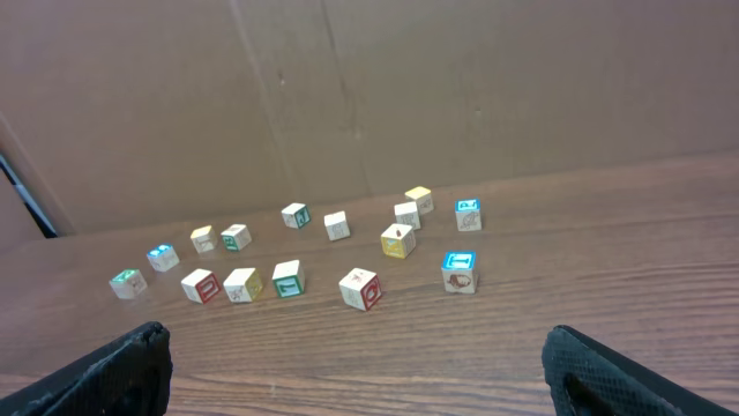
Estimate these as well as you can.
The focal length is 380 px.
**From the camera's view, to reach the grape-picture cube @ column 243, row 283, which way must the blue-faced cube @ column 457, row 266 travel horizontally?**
Left.

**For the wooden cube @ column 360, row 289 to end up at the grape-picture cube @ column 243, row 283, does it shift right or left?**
Left.

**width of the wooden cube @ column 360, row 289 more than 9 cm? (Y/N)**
N.

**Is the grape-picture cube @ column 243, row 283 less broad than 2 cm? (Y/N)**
N.

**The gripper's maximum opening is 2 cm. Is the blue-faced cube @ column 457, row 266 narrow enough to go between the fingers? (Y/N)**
N.

